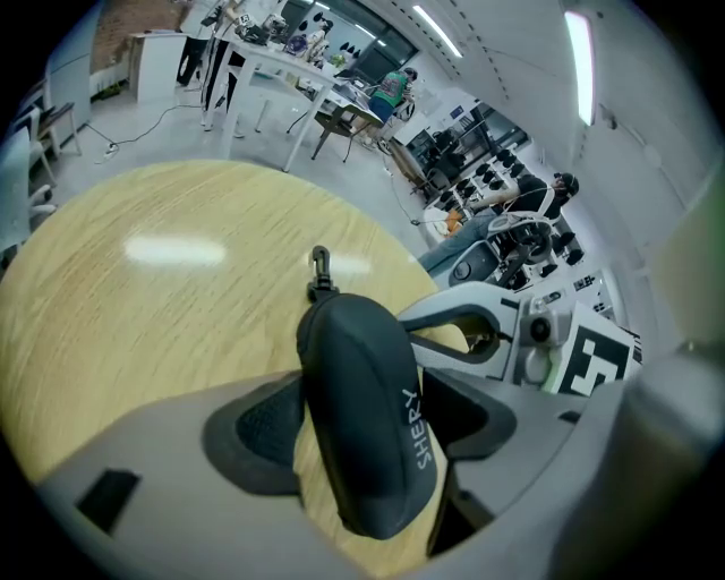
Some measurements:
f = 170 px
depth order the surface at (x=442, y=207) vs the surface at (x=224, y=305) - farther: The surface at (x=442, y=207).
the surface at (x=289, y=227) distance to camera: 14 cm.
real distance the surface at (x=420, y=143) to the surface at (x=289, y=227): 627 cm.
